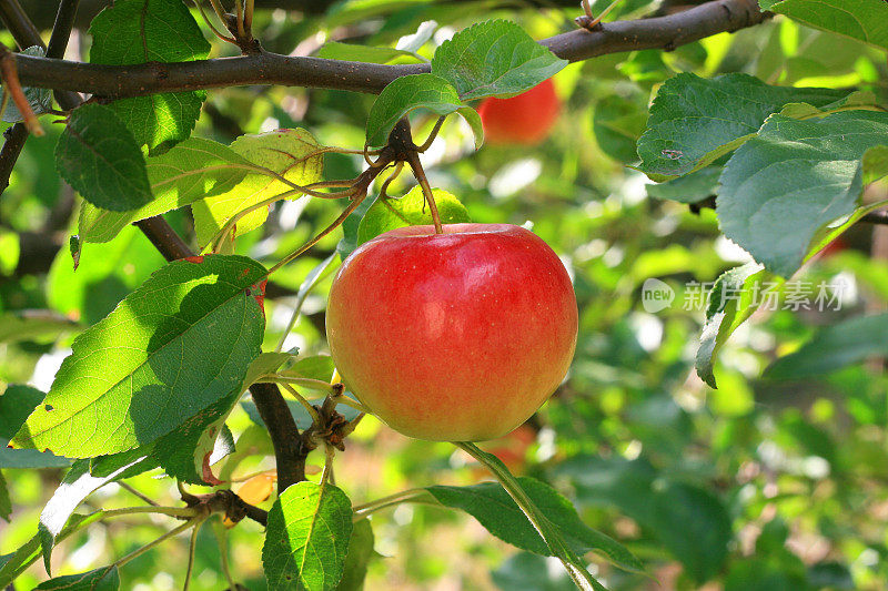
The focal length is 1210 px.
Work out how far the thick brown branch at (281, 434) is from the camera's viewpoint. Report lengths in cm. 38.1 centimeters.
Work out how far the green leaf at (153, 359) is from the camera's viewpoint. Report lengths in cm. 32.7 centimeters.
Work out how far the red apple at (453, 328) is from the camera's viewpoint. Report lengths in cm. 33.1 centimeters.
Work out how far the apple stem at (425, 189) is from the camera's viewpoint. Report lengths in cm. 34.6 centimeters.
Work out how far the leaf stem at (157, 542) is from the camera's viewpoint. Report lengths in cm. 39.1 centimeters.
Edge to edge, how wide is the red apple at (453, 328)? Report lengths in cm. 6.9 centimeters.
